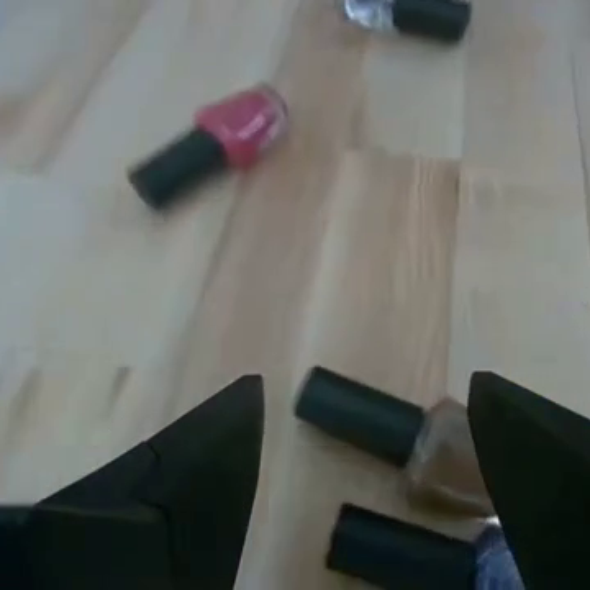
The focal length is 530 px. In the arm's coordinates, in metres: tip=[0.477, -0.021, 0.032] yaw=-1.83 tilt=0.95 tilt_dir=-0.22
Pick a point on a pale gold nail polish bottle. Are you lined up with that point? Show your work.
Pale gold nail polish bottle: pixel (390, 430)
Where the gripper would land if lowered vertically: (370, 447)
Gap right in the image ≈ 0.005 m
Gap up in the image ≈ 0.003 m
Image right, in the arm's axes = (cos(yaw), sin(yaw)) = (cos(-1.83), sin(-1.83)) = (-0.256, -0.967)
Image up, in the arm's axes = (-sin(yaw), cos(yaw)) = (0.967, -0.256)
Move = gap right * image right + gap up * image up = 0.005 * (-0.256, -0.967) + 0.003 * (0.967, -0.256) = (0.002, -0.006) m
Goal = tip + move = (0.477, -0.021) + (0.002, -0.006) = (0.479, -0.027) m
Distance to move = sqrt(0.002^2 + (-0.006)^2) = 0.006 m
Lined up (within 0.02 m)? 0.006 < 0.02, so yes
